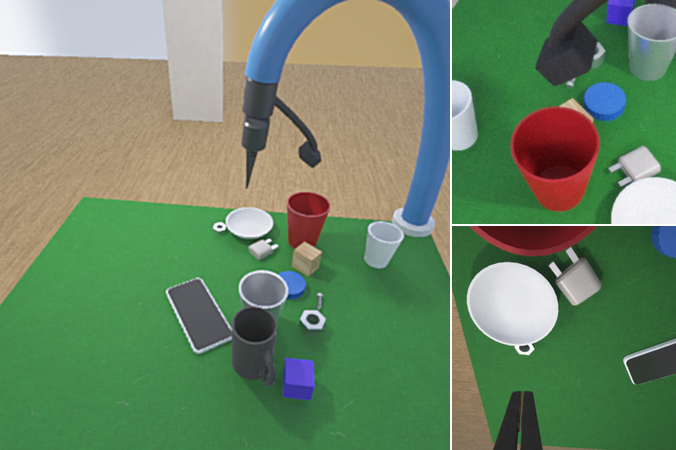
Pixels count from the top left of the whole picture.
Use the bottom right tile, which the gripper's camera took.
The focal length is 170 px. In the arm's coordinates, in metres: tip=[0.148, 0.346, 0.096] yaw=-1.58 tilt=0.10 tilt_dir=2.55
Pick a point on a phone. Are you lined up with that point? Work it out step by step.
Phone: pixel (663, 359)
Spot straight below the gripper: (533, 308)
Offset right in the image ≈ 0.200 m
Offset up in the image ≈ -0.081 m
Image right, in the arm's axes = (cos(yaw), sin(yaw)) = (cos(-1.58), sin(-1.58)) = (-0.009, -1.000)
Image up, in the arm's axes = (-sin(yaw), cos(yaw)) = (1.000, -0.009)
Move = offset right × image right + offset up × image up = 0.200 × (-0.009, -1.000) + (-0.081) × (1.000, -0.009) = (-0.083, -0.199) m
Target = tip + move = (0.148, 0.346) + (-0.083, -0.199) = (0.065, 0.147) m
Length of the move = √((-0.083)² + (-0.199)²) = 0.216 m
Lined up (within 0.02 m)? 0.216 ≥ 0.02, so no
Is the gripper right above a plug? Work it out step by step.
Plug: pixel (576, 279)
Spot straight below the gripper: (533, 308)
Offset right in the image ≈ 0.049 m
Offset up in the image ≈ 0.042 m
Image right, in the arm's axes = (cos(yaw), sin(yaw)) = (cos(-1.58), sin(-1.58)) = (-0.009, -1.000)
Image up, in the arm's axes = (-sin(yaw), cos(yaw)) = (1.000, -0.009)
Move = offset right × image right + offset up × image up = 0.049 × (-0.009, -1.000) + 0.042 × (1.000, -0.009) = (0.042, -0.049) m
Target = tip + move = (0.148, 0.346) + (0.042, -0.049) = (0.190, 0.297) m
Length of the move = √(0.042² + (-0.049)²) = 0.065 m
Lined up (within 0.02 m)? 0.065 ≥ 0.02, so no
